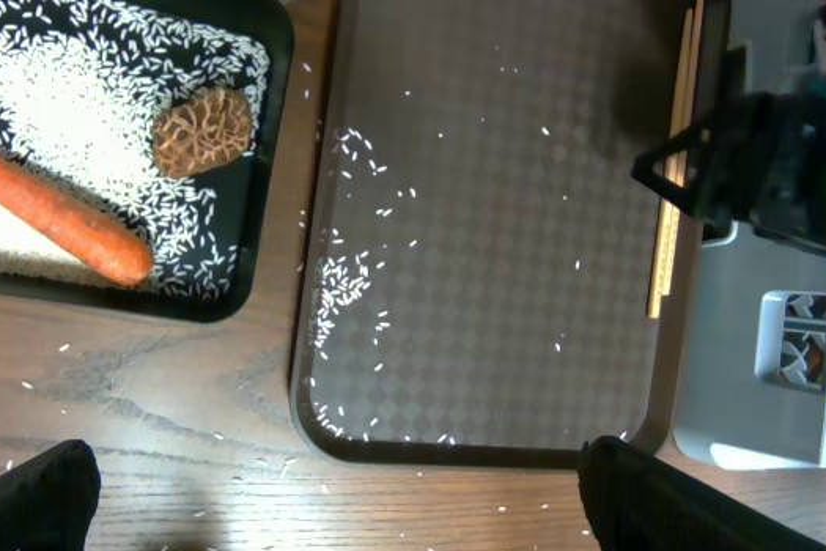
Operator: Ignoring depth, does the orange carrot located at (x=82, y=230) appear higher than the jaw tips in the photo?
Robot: Yes.
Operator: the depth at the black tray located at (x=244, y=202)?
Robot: Looks like 12.5 inches.
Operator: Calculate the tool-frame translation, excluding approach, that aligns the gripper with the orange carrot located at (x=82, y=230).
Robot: The gripper should go 5.4 inches left and 0.9 inches down.
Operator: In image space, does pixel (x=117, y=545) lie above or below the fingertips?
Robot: In the photo, pixel (x=117, y=545) is below the fingertips.
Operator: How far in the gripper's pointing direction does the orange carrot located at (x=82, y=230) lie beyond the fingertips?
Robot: About 7.4 inches.
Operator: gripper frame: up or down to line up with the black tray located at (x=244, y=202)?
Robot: For pointing at the black tray located at (x=244, y=202), the required vertical shift in the end effector's frame is down.
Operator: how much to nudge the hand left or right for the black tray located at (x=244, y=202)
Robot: It comes to 2.3 inches left.
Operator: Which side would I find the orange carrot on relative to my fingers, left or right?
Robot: I'm going with left.
